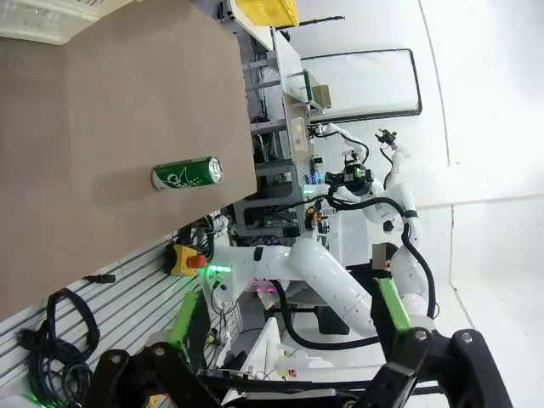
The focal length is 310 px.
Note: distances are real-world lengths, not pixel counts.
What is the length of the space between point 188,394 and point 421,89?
4478mm

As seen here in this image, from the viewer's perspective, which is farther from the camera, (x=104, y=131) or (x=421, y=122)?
(x=421, y=122)

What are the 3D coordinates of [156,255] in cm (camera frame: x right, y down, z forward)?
(-30.9, 12.2, 76.6)

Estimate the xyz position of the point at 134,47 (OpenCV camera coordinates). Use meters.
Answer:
(-0.276, -0.321, 0.507)

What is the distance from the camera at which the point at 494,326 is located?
277.2 centimetres

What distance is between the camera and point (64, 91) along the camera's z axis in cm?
35.6

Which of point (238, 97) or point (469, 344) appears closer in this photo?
point (469, 344)

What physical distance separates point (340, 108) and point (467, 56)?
207.9 cm

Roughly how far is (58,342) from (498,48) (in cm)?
518.6

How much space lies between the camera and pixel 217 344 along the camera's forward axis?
3.213 feet

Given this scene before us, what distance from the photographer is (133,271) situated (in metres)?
0.672

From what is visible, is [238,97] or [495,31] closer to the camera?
[238,97]

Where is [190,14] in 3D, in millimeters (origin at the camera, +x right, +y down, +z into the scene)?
(-229, -535, 708)

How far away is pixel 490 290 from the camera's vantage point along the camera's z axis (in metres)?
3.483

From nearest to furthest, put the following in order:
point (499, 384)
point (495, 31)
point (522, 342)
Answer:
point (499, 384) → point (522, 342) → point (495, 31)

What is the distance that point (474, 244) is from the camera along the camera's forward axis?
3.836 metres

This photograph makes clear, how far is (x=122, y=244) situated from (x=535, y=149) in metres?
5.010

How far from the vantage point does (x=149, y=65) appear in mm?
556

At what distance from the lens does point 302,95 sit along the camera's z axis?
3032 mm

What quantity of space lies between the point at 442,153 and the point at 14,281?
445.4 cm

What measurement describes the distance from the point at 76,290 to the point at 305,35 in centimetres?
448.1

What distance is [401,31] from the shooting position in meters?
3.561

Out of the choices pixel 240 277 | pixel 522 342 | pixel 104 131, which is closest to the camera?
pixel 104 131
